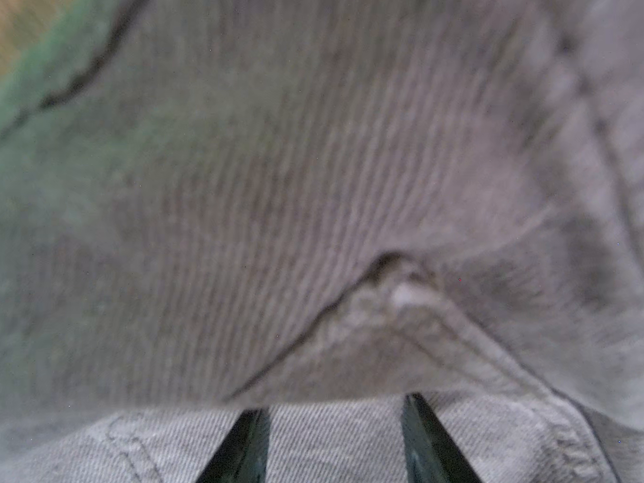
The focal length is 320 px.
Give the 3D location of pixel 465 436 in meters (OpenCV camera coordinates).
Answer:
(0.047, 0.059, 0.101)

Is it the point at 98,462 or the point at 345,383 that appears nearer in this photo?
the point at 345,383

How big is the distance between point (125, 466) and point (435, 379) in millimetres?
106

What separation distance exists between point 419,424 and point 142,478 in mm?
96

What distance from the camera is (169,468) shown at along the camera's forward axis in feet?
0.367

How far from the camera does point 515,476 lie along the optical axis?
10.4cm

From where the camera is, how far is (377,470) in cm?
10.8

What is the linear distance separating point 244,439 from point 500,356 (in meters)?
0.072

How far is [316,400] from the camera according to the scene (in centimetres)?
9.4

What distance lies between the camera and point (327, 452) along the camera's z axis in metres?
0.106

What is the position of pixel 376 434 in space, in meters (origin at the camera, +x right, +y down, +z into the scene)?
(0.018, 0.058, 0.103)

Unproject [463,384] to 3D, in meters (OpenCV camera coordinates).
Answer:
(0.042, 0.040, 0.093)

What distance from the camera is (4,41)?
78 mm

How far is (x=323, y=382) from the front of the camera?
91 mm

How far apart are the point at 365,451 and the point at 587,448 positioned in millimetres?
72

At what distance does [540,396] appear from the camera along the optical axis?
0.095 metres

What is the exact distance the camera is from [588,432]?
0.098 metres
